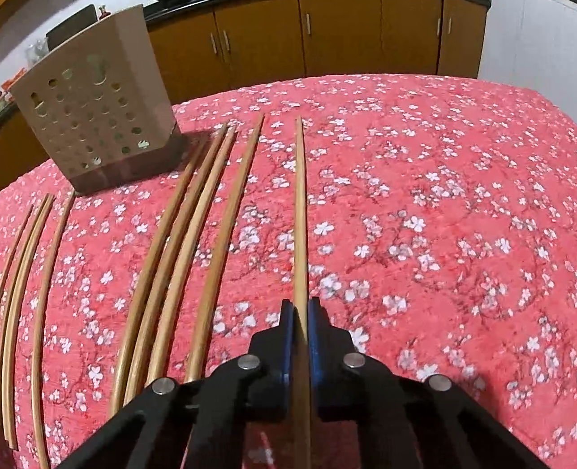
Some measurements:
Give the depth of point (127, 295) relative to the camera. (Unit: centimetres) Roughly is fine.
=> 14cm.
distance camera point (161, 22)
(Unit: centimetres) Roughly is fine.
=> 83cm.
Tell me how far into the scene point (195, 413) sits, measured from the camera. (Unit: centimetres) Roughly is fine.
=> 6cm.
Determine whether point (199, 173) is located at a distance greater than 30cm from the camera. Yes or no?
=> No.
